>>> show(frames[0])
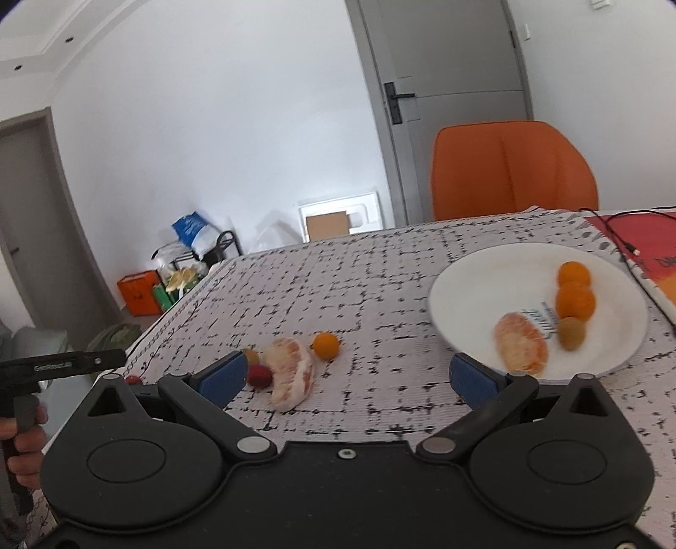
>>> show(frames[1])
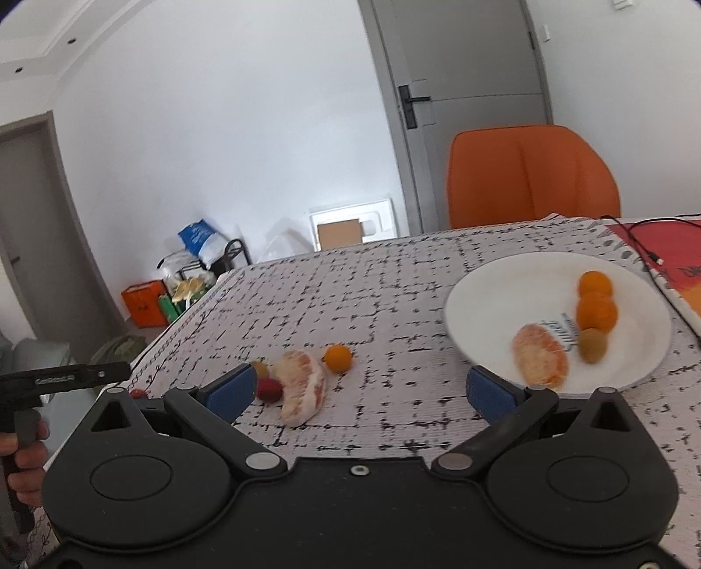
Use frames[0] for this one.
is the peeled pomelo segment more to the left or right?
right
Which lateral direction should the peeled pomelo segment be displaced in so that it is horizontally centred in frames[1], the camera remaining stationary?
left
